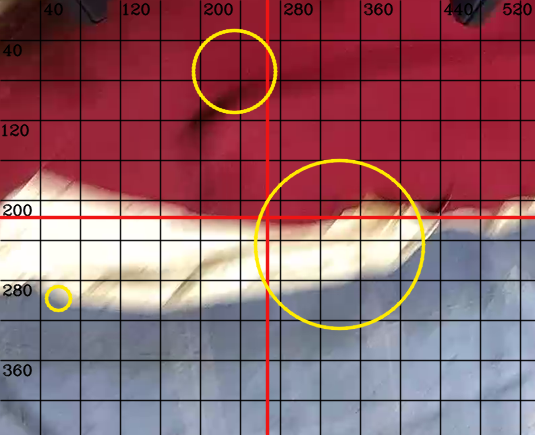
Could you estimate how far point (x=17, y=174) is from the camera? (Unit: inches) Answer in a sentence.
The depth is 6.4 inches.
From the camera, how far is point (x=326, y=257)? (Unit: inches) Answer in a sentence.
The camera is 12.9 inches from point (x=326, y=257).
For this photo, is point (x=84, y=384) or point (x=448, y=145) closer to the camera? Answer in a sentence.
The closer one is point (x=448, y=145).
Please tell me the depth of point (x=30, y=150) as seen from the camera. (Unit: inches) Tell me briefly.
Roughly 6.1 inches from the viewpoint.
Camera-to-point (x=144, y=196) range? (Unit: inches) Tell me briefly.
Roughly 8.8 inches.
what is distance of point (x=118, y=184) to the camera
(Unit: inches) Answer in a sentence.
I'd say 8.2 inches.
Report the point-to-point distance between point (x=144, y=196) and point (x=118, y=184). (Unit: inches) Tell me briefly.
Roughly 0.7 inches.
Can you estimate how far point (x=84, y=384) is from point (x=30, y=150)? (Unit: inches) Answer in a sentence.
I get 8.0 inches.
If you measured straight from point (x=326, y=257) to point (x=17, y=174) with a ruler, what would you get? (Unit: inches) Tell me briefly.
Around 9.2 inches.
